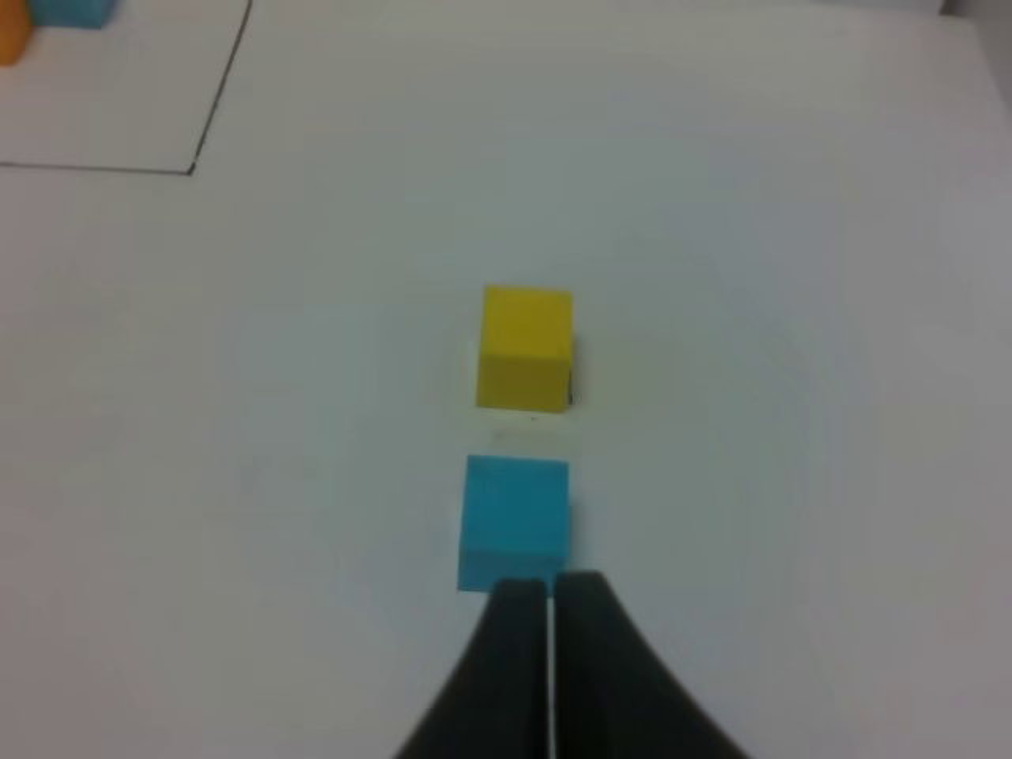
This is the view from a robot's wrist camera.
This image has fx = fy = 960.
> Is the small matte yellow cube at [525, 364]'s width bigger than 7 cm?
Nope
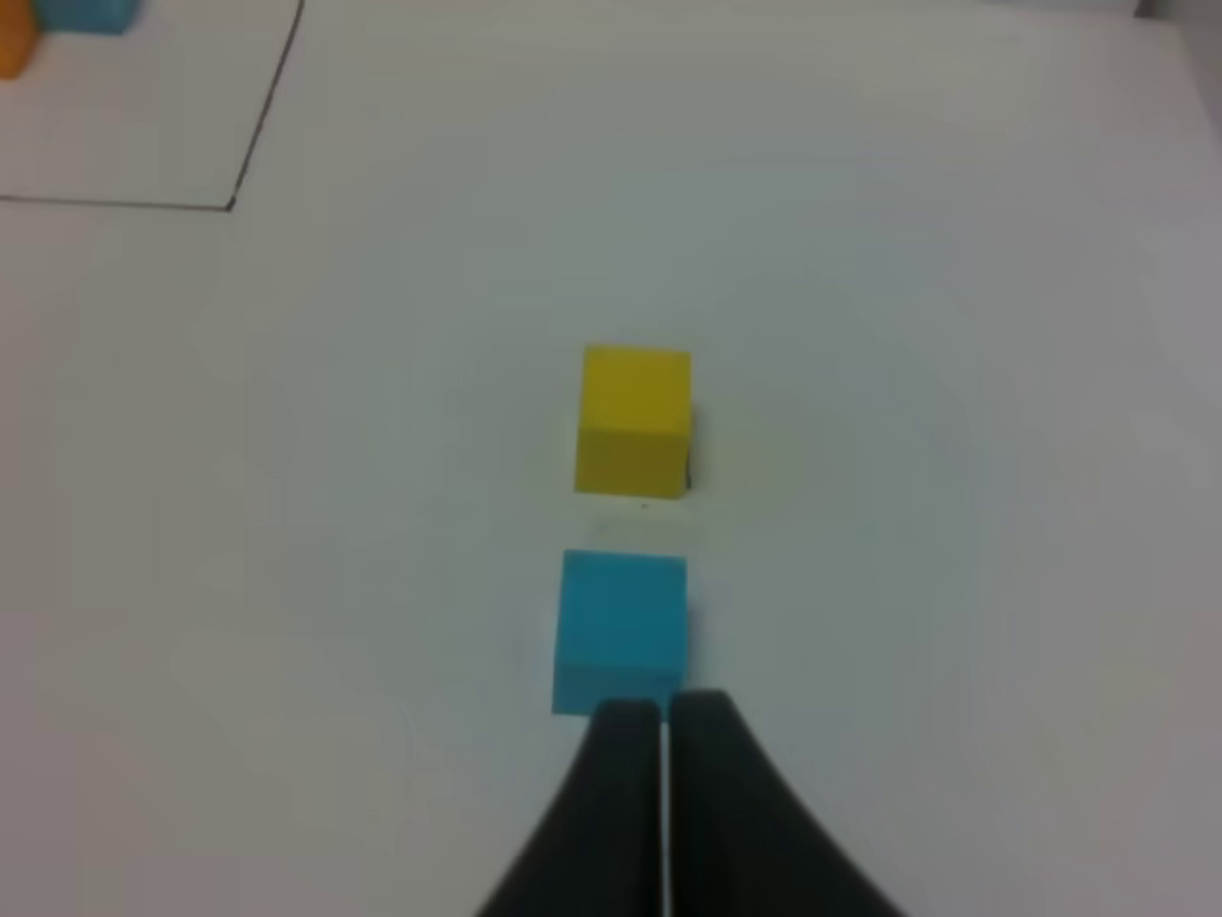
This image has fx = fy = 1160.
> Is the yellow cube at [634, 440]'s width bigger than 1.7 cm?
Yep
